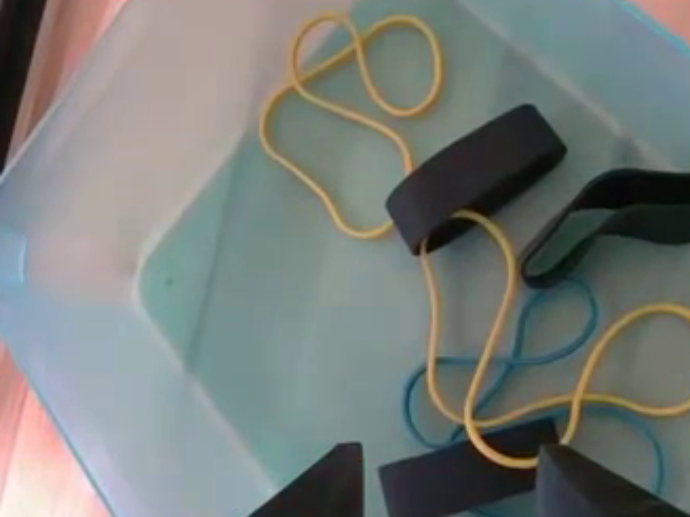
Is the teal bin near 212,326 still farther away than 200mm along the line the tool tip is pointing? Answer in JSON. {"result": false}
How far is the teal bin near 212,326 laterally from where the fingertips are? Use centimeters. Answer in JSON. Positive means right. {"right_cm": -7.9}
